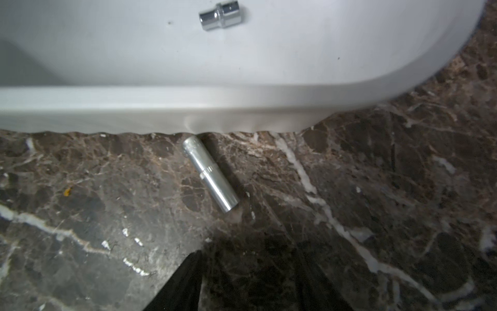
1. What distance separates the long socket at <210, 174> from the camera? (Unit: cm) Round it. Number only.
10
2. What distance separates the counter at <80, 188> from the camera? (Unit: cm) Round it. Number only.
11
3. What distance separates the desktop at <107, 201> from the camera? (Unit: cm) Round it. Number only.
11
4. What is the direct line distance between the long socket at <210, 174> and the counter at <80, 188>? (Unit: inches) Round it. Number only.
3
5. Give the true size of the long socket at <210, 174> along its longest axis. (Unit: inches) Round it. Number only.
2
